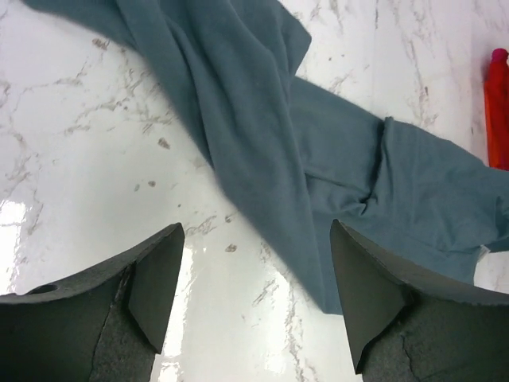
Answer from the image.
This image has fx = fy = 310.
Input: In 3D, how far are the fingertips from the cloth at [289, 161], in cm?
Output: 12.0 centimetres
